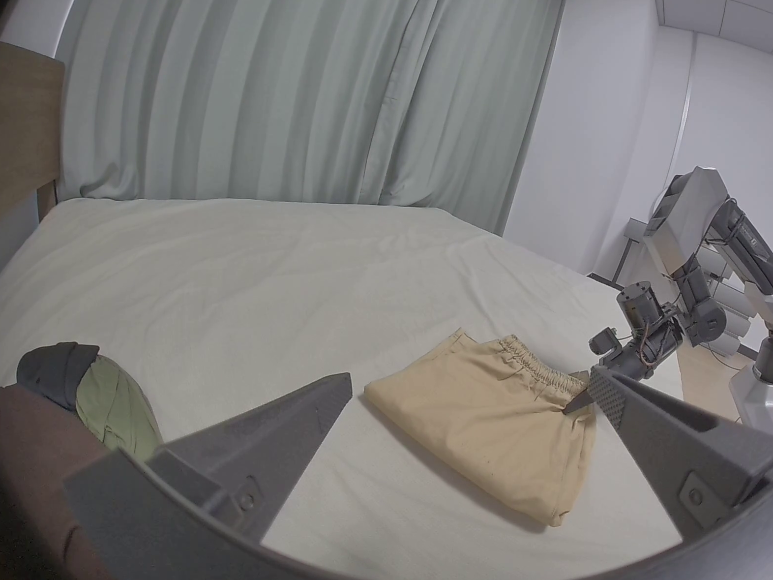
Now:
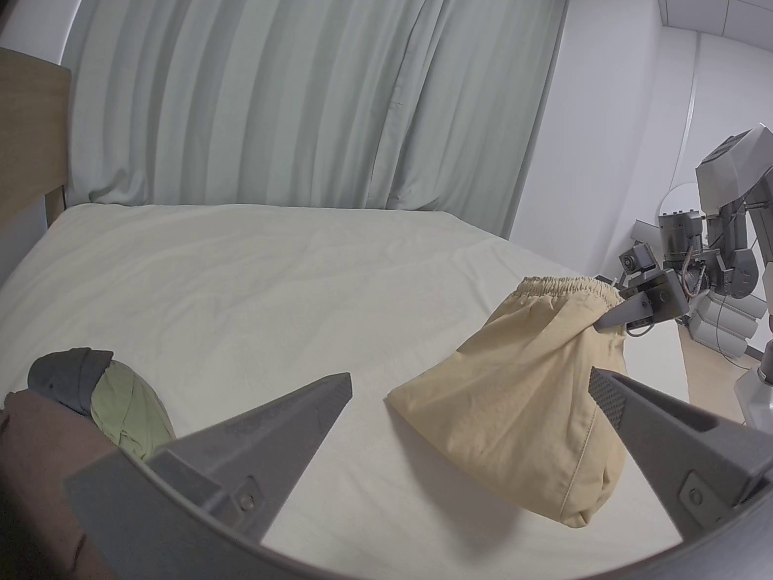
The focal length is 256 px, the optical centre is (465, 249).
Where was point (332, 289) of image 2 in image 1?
[321, 284]
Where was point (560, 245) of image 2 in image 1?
[553, 243]
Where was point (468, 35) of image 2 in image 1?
[463, 31]
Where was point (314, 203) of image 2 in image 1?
[306, 198]
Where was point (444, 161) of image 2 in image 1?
[438, 157]
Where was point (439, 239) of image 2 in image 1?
[432, 235]
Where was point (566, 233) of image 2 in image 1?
[559, 231]
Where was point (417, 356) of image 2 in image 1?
[407, 352]
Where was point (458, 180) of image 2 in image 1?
[452, 177]
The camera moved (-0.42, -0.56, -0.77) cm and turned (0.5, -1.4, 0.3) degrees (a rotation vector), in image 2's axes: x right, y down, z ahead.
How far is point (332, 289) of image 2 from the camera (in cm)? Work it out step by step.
Match in image 1: (321, 284)
Lens distortion: too large to triangulate
Depth by eye ≈ 49.6 cm
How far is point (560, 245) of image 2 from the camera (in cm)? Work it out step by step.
Match in image 1: (553, 243)
Lens distortion: small
Corrected for the turn = (553, 243) rotated by (-0.5, 1.4, -0.3) degrees = (560, 245)
Parallax in x = 560 − 560 = 0 px, too small to triangulate
Depth by eye ≈ 216.7 cm
